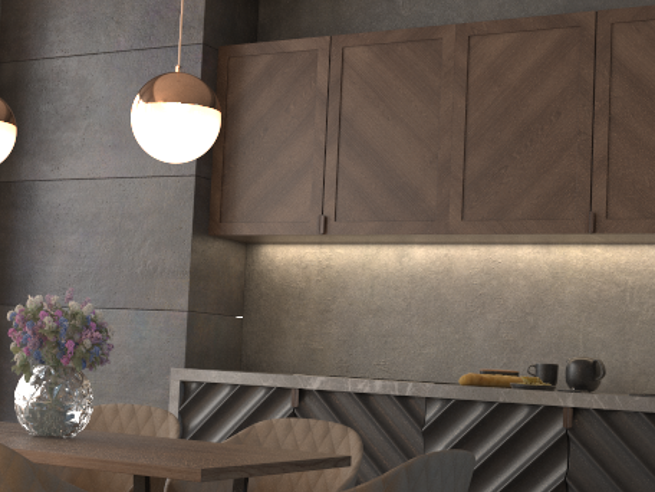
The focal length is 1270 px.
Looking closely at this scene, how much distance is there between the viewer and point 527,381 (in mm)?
4924

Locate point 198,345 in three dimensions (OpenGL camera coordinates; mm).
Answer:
(-572, -445, -5617)

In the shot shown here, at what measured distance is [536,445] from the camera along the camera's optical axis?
474 cm

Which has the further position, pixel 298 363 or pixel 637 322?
pixel 298 363

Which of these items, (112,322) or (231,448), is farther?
(112,322)

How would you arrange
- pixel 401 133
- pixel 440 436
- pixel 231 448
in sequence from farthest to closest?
pixel 401 133 > pixel 440 436 > pixel 231 448

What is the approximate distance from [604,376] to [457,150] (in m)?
1.05

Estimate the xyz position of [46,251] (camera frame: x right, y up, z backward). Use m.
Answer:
(-1.33, -0.02, -5.91)

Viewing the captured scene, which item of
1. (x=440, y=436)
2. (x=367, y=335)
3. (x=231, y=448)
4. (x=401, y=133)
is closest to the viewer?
(x=231, y=448)

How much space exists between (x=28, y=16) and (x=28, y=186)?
0.84 m

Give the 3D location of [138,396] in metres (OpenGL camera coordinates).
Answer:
(-0.84, -0.67, -5.60)

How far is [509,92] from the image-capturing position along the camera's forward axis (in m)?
5.15

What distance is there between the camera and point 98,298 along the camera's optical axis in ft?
18.9

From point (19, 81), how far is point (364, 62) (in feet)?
5.83

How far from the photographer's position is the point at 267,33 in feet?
19.9

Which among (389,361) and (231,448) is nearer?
(231,448)

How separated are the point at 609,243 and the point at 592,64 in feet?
2.45

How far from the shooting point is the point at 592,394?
4.63 meters

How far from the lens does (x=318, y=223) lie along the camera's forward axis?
5.44 m

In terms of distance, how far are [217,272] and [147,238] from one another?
0.36m

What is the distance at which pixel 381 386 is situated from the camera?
16.3 feet

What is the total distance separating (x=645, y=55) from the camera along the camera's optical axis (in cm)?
493

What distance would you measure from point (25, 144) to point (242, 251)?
118cm
